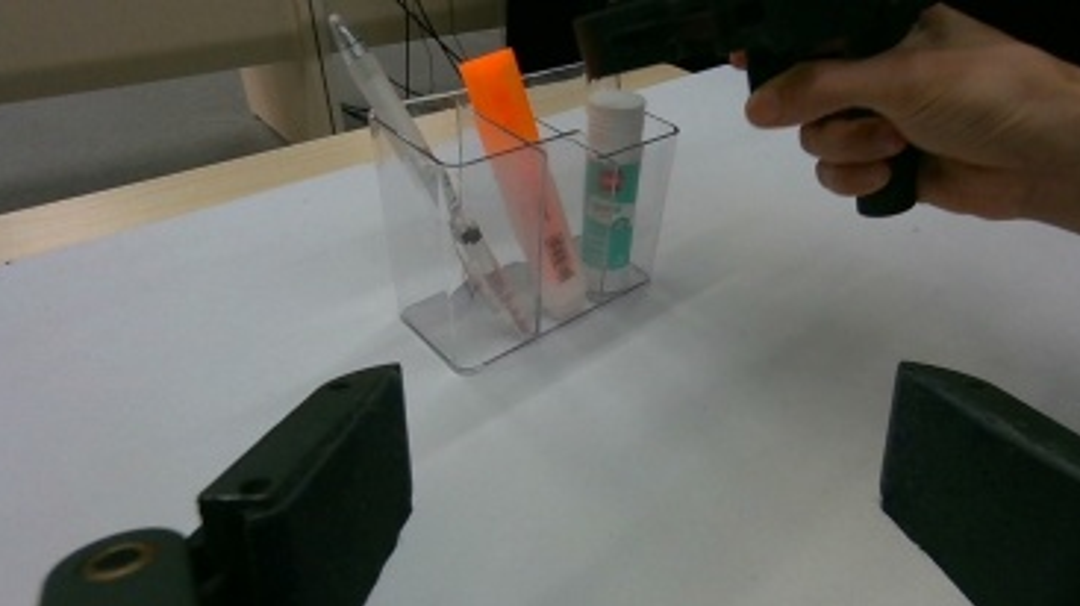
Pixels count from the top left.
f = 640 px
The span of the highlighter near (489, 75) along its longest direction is 4.6 inches.
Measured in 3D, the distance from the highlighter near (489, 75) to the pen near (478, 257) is 3.1 inches.
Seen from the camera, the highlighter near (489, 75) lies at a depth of 10.4 inches.
